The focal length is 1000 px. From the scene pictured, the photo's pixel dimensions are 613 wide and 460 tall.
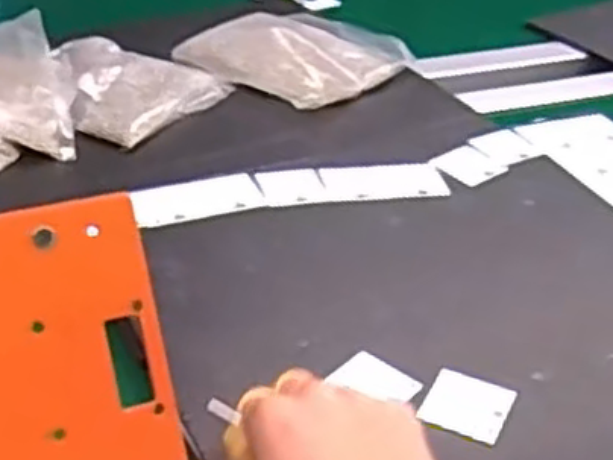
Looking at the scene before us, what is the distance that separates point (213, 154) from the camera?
0.804m

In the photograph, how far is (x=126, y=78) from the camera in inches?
34.16

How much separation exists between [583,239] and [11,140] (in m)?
0.439

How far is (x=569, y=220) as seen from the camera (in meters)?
0.750

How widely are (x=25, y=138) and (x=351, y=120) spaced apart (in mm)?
278

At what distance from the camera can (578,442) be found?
0.559m

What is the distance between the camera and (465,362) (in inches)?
23.88

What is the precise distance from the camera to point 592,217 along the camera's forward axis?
0.753m

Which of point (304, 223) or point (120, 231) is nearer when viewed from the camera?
point (120, 231)

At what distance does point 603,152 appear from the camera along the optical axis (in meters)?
0.831

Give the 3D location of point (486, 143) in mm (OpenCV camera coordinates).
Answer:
(146, -70, 825)

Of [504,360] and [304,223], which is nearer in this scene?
[504,360]

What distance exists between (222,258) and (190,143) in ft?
0.601

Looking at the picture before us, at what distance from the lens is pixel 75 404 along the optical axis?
327 millimetres

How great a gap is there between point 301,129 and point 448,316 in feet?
0.864

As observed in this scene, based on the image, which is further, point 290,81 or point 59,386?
point 290,81

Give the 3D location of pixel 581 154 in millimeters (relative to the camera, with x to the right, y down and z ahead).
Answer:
(224, -62, 830)

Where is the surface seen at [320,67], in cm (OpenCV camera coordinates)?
(1.3, -14.6, 90.1)

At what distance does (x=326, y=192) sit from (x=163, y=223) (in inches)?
5.26

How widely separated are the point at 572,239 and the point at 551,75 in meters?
0.322

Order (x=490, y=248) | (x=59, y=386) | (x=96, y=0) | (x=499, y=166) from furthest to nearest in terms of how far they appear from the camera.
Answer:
1. (x=96, y=0)
2. (x=499, y=166)
3. (x=490, y=248)
4. (x=59, y=386)

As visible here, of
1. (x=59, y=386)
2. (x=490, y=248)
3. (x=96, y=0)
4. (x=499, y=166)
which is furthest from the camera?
(x=96, y=0)

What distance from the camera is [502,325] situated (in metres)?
0.638
